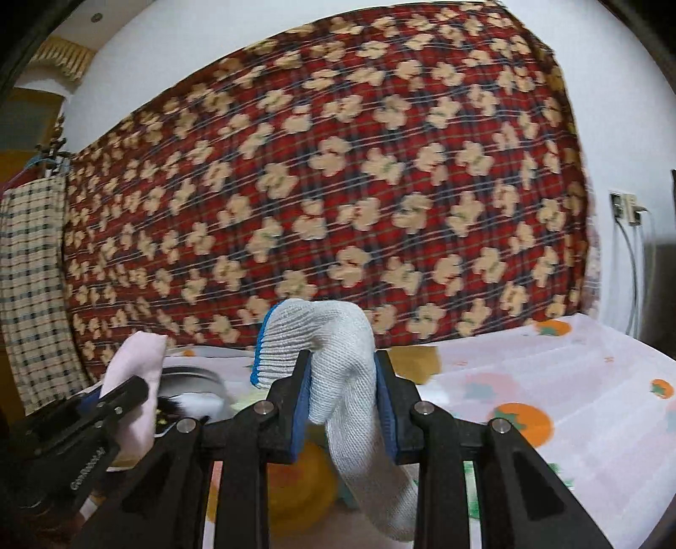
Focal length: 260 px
The camera sees the white knit work glove seen at 339,359 at a depth of 10.3 cm.
From the look of it, point 188,273 is 51.4 cm from the camera.
The Euclidean distance from the white knit work glove seen at 339,359 to point 238,370 measures 45.6 cm.
Seen from the camera, point 415,224 lies at a depth of 44.5 cm.
Of the pair point 508,391 and point 491,331, the one farther out is point 491,331.
The distance from the camera to point 212,273 is 50.5 cm.
